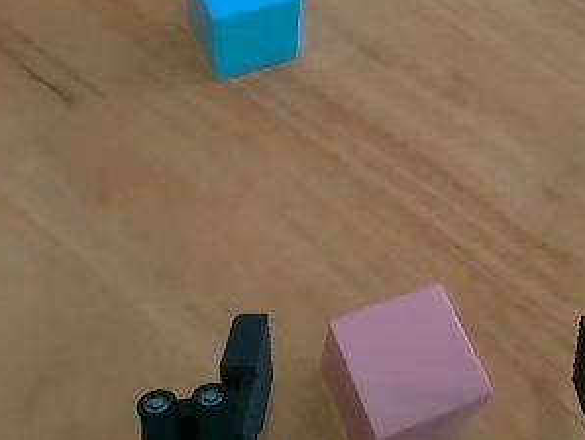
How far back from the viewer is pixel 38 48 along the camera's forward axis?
0.263m

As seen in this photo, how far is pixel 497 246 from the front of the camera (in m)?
0.230

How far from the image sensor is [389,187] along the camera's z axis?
23.9cm

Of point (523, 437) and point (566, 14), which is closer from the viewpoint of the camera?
point (523, 437)

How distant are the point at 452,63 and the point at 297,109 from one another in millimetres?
59

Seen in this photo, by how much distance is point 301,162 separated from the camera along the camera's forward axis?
0.243 m

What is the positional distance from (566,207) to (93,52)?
164 mm

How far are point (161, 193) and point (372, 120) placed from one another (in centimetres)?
7.1

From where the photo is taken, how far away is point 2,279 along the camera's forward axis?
0.221 m

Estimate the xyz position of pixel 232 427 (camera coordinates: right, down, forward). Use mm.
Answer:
(-10, 37, 145)

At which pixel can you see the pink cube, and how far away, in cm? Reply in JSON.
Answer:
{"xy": [407, 370], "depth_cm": 17.8}

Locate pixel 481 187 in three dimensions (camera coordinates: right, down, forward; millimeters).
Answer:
(60, -10, 240)

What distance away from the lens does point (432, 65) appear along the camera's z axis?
0.264 meters

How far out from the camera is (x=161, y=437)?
14.5cm

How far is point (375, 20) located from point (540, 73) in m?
0.063

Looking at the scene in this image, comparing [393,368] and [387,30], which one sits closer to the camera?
[393,368]

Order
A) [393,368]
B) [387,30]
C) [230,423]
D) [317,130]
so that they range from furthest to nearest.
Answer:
[387,30] → [317,130] → [393,368] → [230,423]

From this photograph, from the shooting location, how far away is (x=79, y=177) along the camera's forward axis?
0.238 m
